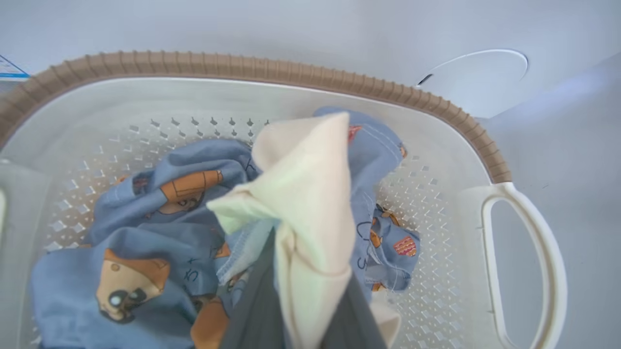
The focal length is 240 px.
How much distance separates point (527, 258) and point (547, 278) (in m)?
0.246

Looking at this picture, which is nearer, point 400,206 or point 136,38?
point 136,38

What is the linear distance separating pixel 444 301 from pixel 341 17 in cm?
20.7

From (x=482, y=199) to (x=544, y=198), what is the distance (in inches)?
11.29

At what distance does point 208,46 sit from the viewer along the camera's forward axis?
15.5 cm

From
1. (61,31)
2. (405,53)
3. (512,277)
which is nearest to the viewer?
(61,31)

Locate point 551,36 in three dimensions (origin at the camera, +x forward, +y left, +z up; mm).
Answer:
(165, -181, 99)

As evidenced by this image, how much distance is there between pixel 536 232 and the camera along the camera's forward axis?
0.124 metres

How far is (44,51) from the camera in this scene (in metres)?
0.141

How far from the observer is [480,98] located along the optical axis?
0.261 meters

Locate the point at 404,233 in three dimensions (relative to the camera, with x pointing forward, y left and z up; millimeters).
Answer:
(195, -80, -52)

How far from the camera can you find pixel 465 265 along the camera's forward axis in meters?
0.162

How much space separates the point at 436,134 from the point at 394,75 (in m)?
0.082

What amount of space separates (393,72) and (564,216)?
1.173 ft

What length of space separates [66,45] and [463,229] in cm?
28.1

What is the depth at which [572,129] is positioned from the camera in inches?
14.71

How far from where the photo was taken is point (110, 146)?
5.32 inches

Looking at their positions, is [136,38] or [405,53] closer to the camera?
[136,38]

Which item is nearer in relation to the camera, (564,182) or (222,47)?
(222,47)

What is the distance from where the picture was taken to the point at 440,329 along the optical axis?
17.3cm

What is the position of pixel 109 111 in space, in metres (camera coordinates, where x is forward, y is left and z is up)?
(0.121, 0.100, 0.030)

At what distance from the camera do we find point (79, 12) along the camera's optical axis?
4.70 inches

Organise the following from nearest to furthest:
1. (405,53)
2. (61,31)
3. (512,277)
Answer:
(61,31) < (405,53) < (512,277)
